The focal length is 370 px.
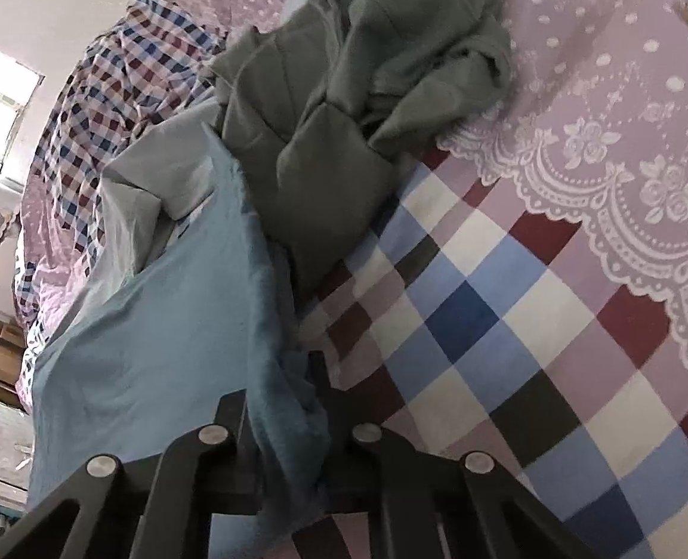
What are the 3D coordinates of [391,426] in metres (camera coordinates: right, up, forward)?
(0.020, -0.059, 0.139)

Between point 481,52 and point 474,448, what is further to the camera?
point 481,52

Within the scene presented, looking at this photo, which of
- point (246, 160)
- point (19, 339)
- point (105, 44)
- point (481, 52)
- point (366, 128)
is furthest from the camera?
point (19, 339)

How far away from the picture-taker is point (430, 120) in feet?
0.57

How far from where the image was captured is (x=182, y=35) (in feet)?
1.92

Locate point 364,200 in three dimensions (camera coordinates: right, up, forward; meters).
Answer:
(0.012, 0.044, 0.200)

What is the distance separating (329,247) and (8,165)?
144.7 centimetres

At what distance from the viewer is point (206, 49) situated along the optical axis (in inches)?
22.61

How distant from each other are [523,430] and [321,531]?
0.09m

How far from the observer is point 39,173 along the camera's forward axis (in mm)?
676

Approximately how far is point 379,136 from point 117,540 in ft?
0.66

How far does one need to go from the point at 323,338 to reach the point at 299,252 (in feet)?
0.17

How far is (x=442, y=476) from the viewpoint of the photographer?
7.4 cm

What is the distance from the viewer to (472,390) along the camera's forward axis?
12.1cm

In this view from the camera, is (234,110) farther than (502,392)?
Yes

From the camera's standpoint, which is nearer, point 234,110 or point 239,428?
point 239,428

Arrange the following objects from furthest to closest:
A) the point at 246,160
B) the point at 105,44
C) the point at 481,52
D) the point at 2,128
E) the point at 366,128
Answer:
1. the point at 2,128
2. the point at 105,44
3. the point at 246,160
4. the point at 366,128
5. the point at 481,52

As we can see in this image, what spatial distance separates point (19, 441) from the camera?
92.5cm

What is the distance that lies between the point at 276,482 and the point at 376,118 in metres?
0.21

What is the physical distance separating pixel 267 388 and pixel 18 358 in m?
1.74

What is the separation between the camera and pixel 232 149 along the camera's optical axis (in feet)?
0.91

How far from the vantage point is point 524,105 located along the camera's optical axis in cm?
16.0

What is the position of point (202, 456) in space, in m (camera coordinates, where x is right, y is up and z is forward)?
(-0.029, -0.039, 0.069)
